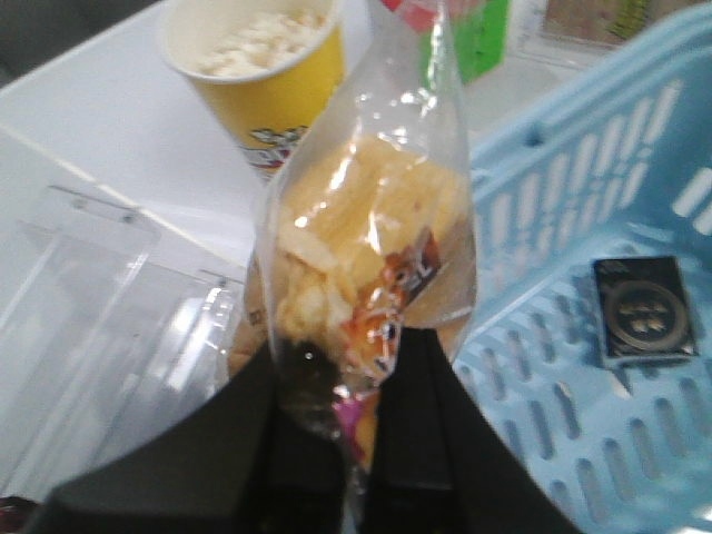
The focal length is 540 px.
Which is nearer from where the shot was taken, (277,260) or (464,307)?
(277,260)

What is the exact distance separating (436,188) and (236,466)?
67 mm

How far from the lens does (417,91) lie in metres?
0.116

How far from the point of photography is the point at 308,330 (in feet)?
0.306

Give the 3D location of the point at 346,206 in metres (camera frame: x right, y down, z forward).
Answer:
(-0.002, -0.007, 0.104)

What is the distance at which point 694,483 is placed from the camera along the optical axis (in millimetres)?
329

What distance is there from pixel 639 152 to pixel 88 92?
54.7cm

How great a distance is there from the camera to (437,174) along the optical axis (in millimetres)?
114

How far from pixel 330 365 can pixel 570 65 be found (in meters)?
0.494

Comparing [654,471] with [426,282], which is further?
[654,471]

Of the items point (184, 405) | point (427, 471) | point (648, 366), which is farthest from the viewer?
point (184, 405)

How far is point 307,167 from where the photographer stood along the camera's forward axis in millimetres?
111

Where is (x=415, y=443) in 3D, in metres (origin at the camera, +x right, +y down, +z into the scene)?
(0.008, 0.029, 0.078)

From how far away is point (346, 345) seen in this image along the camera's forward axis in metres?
0.092

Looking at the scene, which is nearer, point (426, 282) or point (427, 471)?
point (427, 471)

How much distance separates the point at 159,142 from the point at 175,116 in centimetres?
3.5

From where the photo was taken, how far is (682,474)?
13.12 inches

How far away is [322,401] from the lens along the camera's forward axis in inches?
3.52

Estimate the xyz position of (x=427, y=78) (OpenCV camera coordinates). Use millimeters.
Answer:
(15, -35, 117)

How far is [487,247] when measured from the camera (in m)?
0.320

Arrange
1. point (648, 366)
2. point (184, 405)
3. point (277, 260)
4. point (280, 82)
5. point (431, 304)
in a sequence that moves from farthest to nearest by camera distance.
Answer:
point (184, 405)
point (648, 366)
point (280, 82)
point (431, 304)
point (277, 260)

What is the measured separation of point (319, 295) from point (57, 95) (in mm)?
632

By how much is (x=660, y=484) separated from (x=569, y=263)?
0.152 meters
